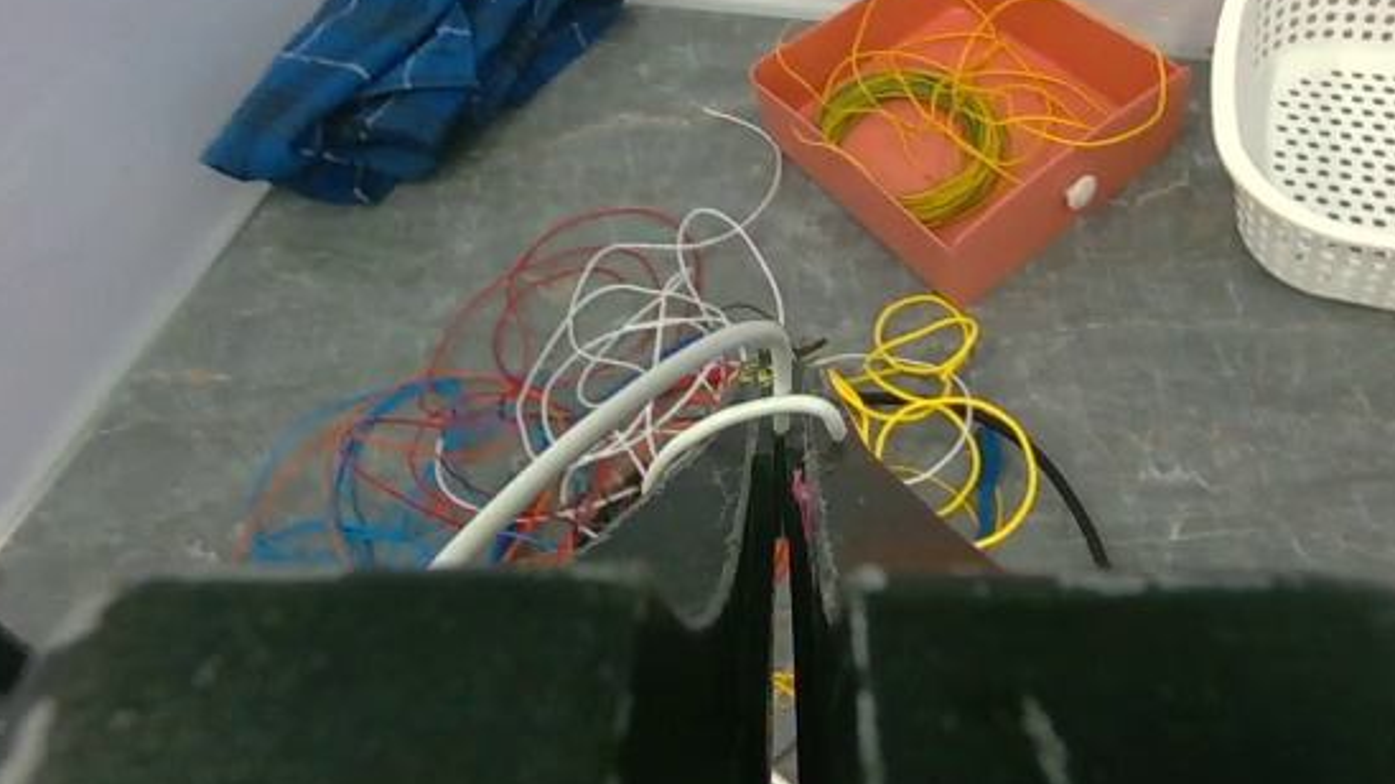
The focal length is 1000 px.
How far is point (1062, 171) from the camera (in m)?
0.543
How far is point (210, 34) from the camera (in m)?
0.735
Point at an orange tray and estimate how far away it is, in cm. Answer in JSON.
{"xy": [994, 243], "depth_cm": 54.2}
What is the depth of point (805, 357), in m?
0.566
